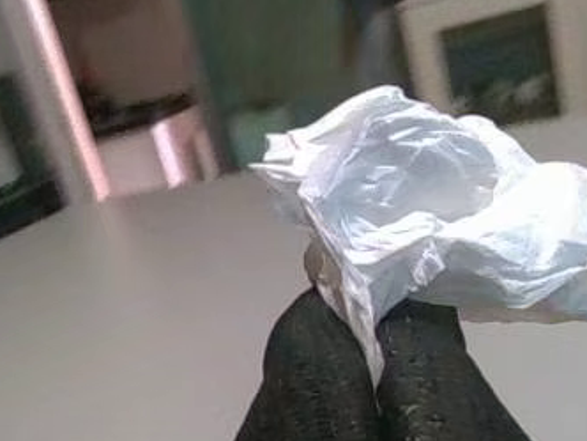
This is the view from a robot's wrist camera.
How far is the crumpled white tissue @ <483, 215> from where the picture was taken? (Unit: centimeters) I'd estimate 10.1 centimeters.
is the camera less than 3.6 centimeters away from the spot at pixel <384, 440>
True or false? false
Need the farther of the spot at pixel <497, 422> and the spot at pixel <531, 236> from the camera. The farther one is the spot at pixel <531, 236>.
